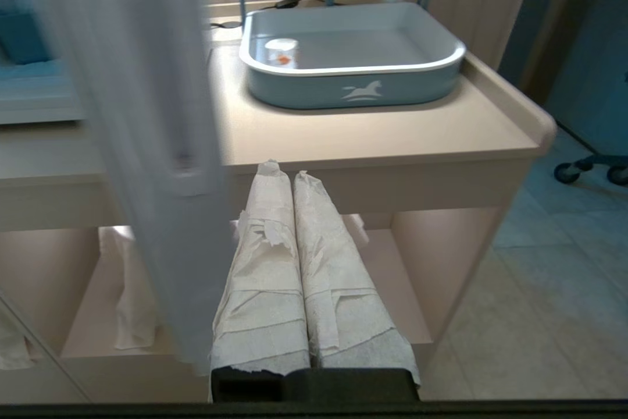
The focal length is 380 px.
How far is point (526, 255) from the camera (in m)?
1.450
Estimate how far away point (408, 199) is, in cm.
52.5
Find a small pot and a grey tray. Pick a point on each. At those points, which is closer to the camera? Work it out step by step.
Small pot: pixel (282, 52), depth ~ 58.7 cm
Grey tray: pixel (349, 70), depth ~ 53.2 cm
Depths: 53.2 < 58.7
Answer: grey tray
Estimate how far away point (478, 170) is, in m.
0.492
